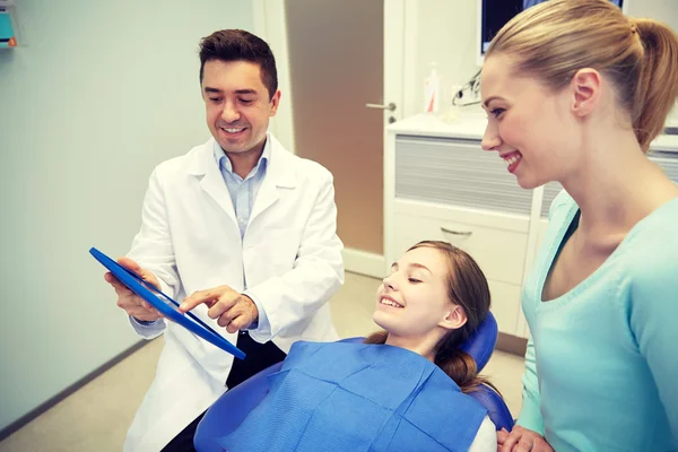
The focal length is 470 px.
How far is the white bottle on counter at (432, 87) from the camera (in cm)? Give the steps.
Opposite edges: (433, 62), (430, 112)
Real size ~ 25.2 cm
Size in pixels = sqrt((433 - 430)**2 + (112 - 62)**2) = 50 px
Depth = focal length * real size / size in pixels = 470 * 25.2 / 50 = 236.9 cm
